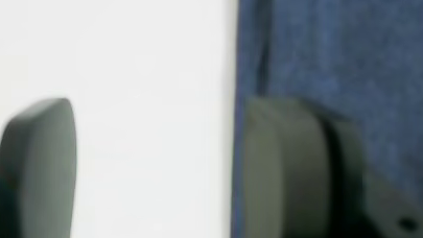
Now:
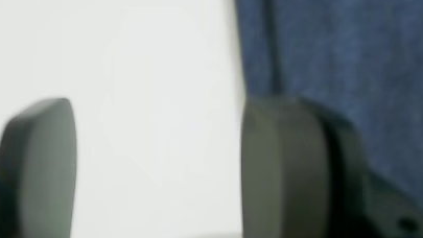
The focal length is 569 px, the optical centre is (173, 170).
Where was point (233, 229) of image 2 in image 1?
out of view
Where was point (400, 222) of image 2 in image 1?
on the gripper
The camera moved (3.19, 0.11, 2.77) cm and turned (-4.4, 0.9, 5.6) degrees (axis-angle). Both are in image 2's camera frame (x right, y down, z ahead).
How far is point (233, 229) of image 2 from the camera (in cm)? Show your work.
Match in image 1: out of view, so can't triangulate
Depth ≈ 18.2 cm
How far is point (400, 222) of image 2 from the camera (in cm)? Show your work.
Match in image 1: it moves with the camera, so can't triangulate
Depth ≈ 8.3 cm
